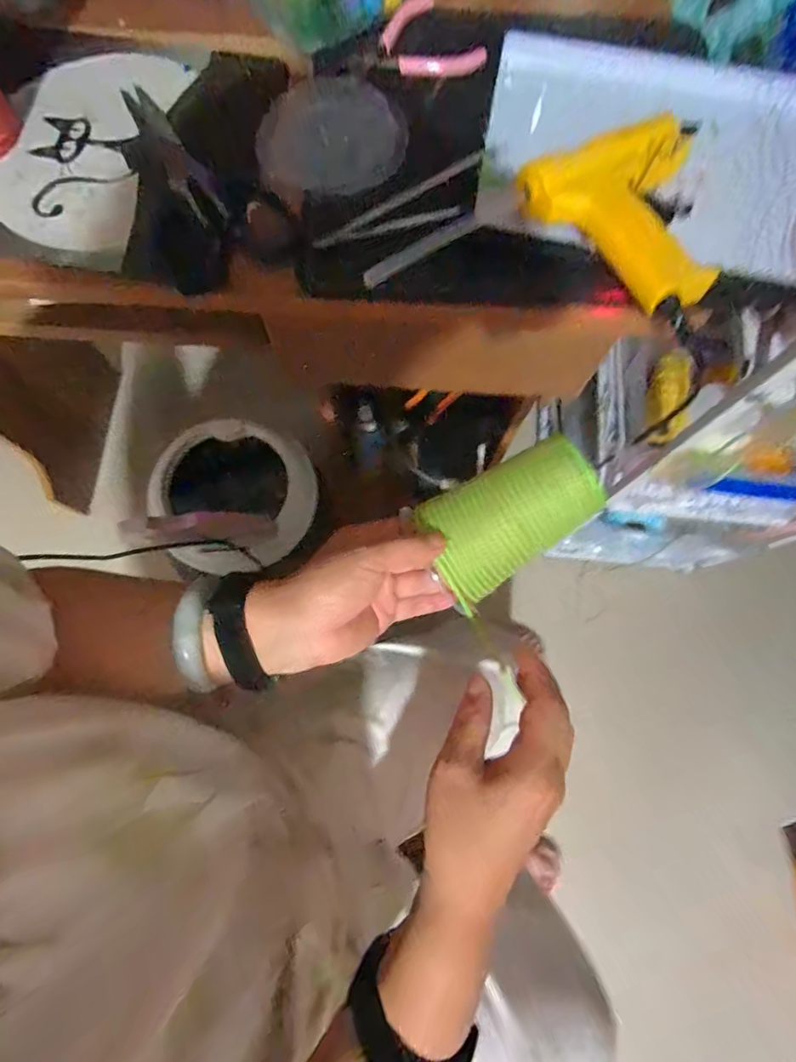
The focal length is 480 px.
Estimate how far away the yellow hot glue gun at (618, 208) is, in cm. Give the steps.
Opposite edges: (613, 129), (648, 315)
Real span ≈ 11.5 cm
Span in the image = sqrt((648 - 613)^2 + (315 - 129)^2) = 189 px
Distance = focal length * real span / span in the image = 480 * 11.5 / 189 = 29.2 cm
